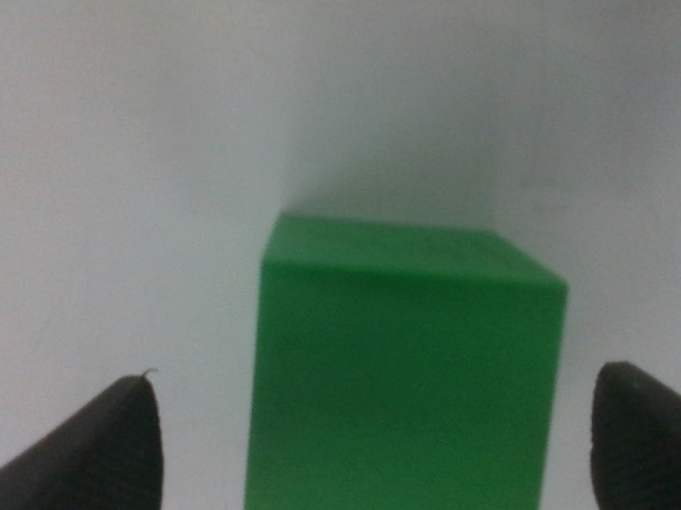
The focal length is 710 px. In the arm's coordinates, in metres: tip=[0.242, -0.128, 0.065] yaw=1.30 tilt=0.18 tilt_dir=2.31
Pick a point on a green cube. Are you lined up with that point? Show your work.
Green cube: pixel (412, 312)
Where the gripper would land: (375, 425)
Gap right in the image ≈ 0.007 m
Gap up in the image ≈ 0.021 m
Image right, in the arm's axes = (cos(yaw), sin(yaw)) = (cos(1.30), sin(1.30)) = (0.267, 0.964)
Image up, in the arm's axes = (-sin(yaw), cos(yaw)) = (-0.964, 0.267)
Move = gap right * image right + gap up * image up = 0.007 * (0.267, 0.964) + 0.021 * (-0.964, 0.267) = (-0.018, 0.012) m
New position = tip + move = (0.242, -0.128) + (-0.018, 0.012) = (0.224, -0.116) m
Distance to move = sqrt((-0.018)^2 + 0.012^2) = 0.022 m
Lined up (within 0.02 m)? 0.022 >= 0.02, so no
